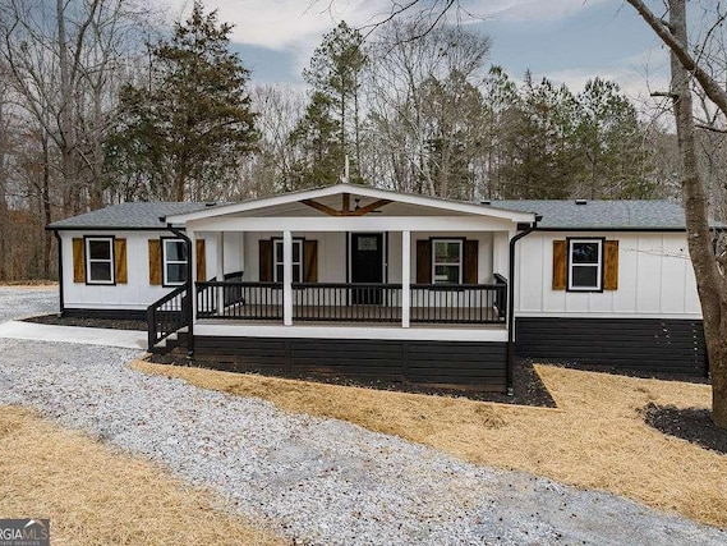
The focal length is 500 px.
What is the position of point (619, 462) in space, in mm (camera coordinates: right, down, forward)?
(2827, 2091, 5480)

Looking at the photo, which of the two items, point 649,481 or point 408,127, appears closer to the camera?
point 649,481

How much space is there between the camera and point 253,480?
473 cm

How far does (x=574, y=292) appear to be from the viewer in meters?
10.4

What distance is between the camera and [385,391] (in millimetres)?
7849

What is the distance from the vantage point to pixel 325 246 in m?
11.2

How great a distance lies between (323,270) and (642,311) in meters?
6.78

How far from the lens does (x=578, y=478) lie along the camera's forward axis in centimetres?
501

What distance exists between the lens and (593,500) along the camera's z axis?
4.57 m

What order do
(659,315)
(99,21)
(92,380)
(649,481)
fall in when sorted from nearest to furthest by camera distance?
(649,481) → (92,380) → (659,315) → (99,21)

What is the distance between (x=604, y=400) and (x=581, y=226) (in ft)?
12.4

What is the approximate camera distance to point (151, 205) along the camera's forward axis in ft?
45.5

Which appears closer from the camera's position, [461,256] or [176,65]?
[461,256]

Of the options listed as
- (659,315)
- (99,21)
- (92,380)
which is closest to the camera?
(92,380)

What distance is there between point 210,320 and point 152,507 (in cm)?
516

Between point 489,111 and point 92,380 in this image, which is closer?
point 92,380

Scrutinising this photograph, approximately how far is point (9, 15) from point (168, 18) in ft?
18.9

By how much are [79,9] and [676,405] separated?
2425cm

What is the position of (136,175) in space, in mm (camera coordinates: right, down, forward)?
(-10657, -4559, 23859)

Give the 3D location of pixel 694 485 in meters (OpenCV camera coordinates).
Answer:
(3.34, 2.14, 4.98)

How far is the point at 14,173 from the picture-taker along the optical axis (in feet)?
75.6

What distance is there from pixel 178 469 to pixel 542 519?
337cm

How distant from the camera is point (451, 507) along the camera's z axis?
14.2ft
